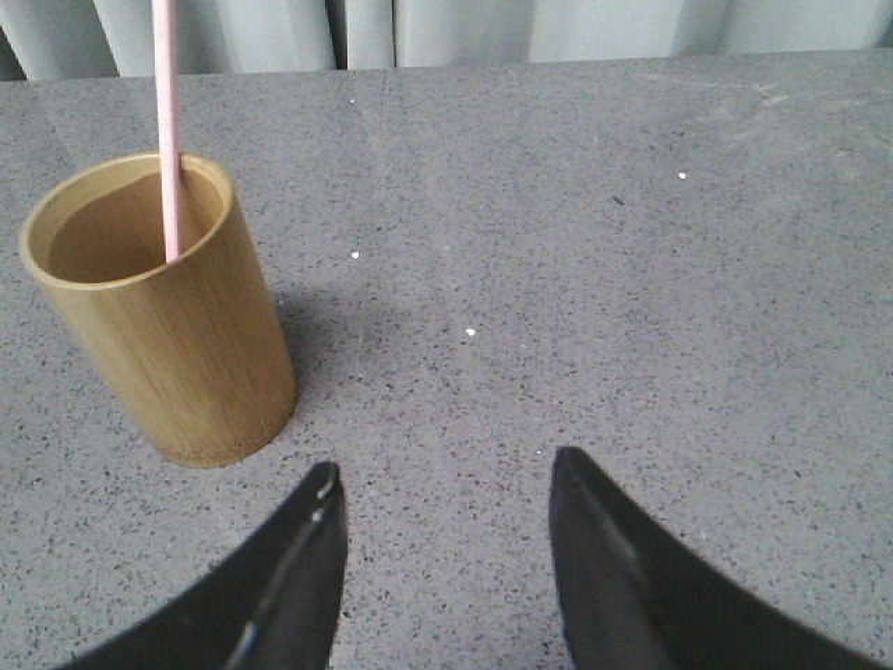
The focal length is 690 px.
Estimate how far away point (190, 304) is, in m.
0.26
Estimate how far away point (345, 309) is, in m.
0.41
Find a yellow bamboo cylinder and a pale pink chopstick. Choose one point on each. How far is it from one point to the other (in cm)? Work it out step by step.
Yellow bamboo cylinder: pixel (182, 335), depth ≈ 26.4 cm
Pale pink chopstick: pixel (169, 170), depth ≈ 28.6 cm
Difference in the image plane ≈ 6.9 cm
Depth difference = 28.6 - 26.4 = 2.2 cm
Total distance = sqrt(difference in the image plane^2 + depth difference^2) = sqrt(6.9^2 + 2.2^2) = 7.2 cm
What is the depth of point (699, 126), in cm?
51.7
